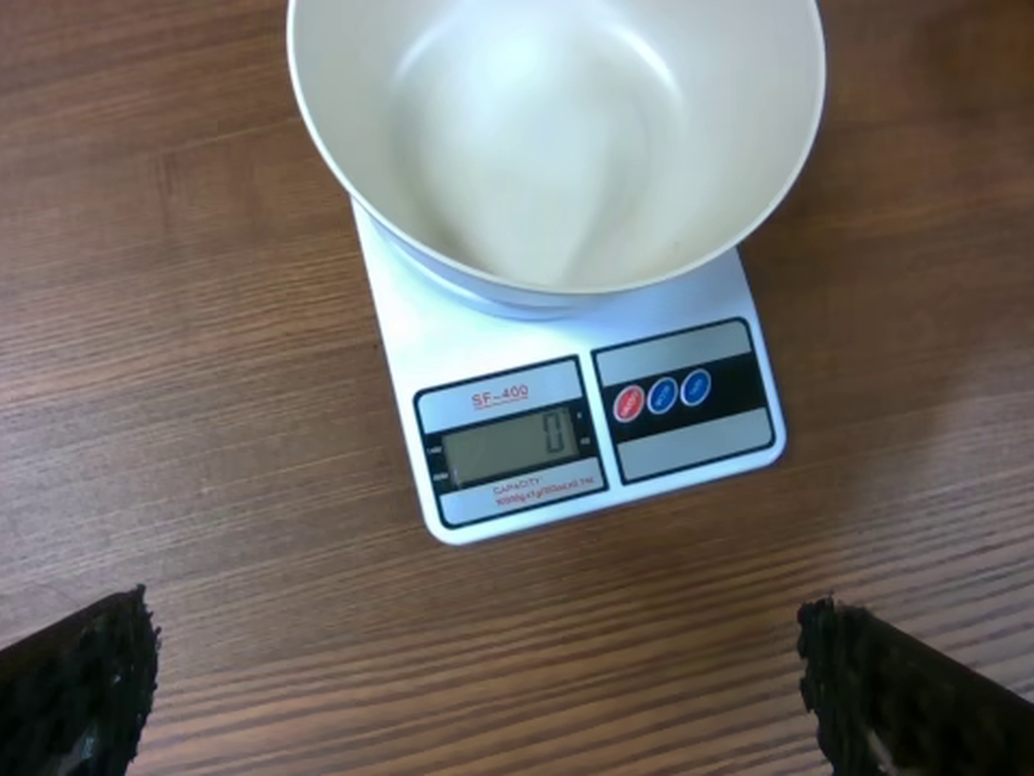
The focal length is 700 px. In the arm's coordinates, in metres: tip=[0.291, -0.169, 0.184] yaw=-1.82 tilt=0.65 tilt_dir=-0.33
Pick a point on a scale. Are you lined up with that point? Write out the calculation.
Scale: at (576, 412)
Where the gripper would land if lowered straight down: (464, 564)
Gap right in the image ≈ 0.043 m
Gap up in the image ≈ 0.059 m
Image right, in the arm's axes = (cos(yaw), sin(yaw)) = (cos(-1.82), sin(-1.82)) = (-0.247, -0.969)
Image up, in the arm's axes = (-sin(yaw), cos(yaw)) = (0.969, -0.247)
Move = gap right * image right + gap up * image up = 0.043 * (-0.247, -0.969) + 0.059 * (0.969, -0.247) = (0.047, -0.056) m
Goal = tip + move = (0.291, -0.169) + (0.047, -0.056) = (0.338, -0.225) m
Distance to move = sqrt(0.047^2 + (-0.056)^2) = 0.073 m
Lined up (within 0.02 m)? 0.073 >= 0.02, so no
